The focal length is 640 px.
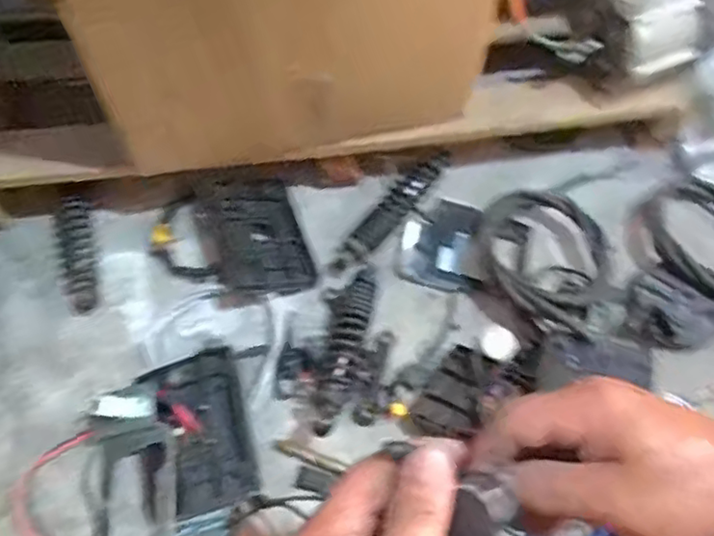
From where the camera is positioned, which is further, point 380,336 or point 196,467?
point 380,336

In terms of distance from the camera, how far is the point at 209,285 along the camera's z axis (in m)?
0.845

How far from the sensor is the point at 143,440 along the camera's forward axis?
74.0cm

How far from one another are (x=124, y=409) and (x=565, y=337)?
20.39 inches

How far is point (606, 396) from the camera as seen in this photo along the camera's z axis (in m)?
0.299

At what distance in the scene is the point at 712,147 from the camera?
964 mm

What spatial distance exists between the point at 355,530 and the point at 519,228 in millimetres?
702

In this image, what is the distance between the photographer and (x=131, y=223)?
876 mm

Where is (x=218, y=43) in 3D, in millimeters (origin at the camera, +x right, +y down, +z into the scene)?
(-142, -231, 669)

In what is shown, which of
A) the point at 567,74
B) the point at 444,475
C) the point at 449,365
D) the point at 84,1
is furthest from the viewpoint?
the point at 567,74

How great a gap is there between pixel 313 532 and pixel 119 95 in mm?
547

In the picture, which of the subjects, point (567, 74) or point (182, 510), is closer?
point (182, 510)

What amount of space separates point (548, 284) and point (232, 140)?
440 millimetres

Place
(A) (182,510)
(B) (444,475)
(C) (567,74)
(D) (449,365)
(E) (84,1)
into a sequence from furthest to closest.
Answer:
(C) (567,74)
(D) (449,365)
(A) (182,510)
(E) (84,1)
(B) (444,475)

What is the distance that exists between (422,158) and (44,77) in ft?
1.842

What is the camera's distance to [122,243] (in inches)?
34.27

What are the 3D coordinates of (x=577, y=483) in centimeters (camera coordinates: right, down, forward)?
(10.2, 10.0, 29.4)

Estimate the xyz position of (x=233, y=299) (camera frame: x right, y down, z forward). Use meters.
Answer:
(-0.158, 0.040, 0.836)

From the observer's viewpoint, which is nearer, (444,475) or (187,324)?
(444,475)

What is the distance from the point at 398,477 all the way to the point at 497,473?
60 mm

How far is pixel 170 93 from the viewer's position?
0.695 meters

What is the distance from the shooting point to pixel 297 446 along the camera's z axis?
0.764 meters

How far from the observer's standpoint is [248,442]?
0.735m
